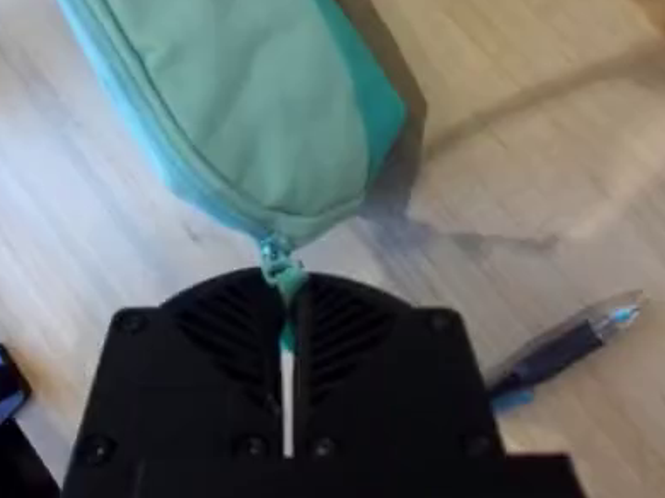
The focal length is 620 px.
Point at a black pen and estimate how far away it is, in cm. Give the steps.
Location: (566, 343)
Opposite edges: (555, 326), (577, 362)
Apparent span = sqrt((577 - 555)^2 + (362 - 326)^2) = 42 px
Physical span: about 1.6 cm
Depth = focal length * physical span / apparent span = 620 * 1.6 / 42 = 23.6 cm
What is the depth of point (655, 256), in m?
0.224
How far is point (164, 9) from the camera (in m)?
0.202
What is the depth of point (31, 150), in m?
0.376
